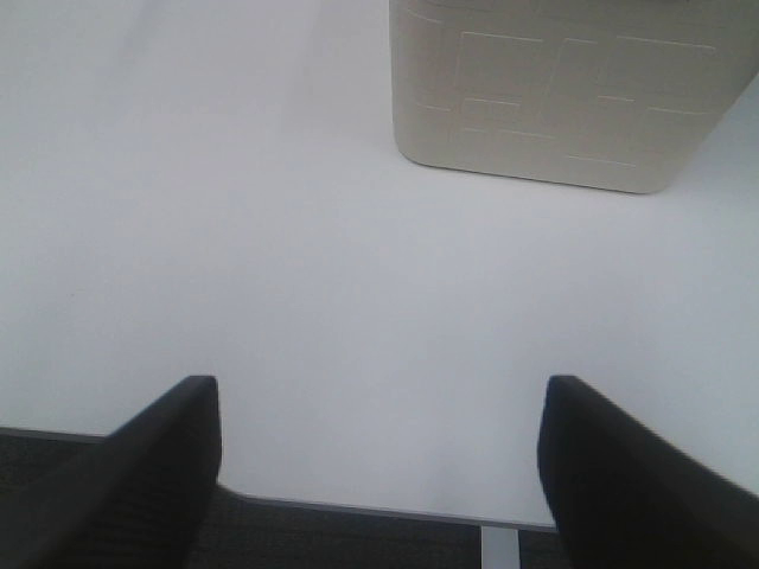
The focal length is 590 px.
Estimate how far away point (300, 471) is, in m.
0.305
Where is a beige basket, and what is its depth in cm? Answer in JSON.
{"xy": [557, 96], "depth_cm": 34.6}
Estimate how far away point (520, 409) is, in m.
0.325
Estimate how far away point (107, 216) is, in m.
0.396
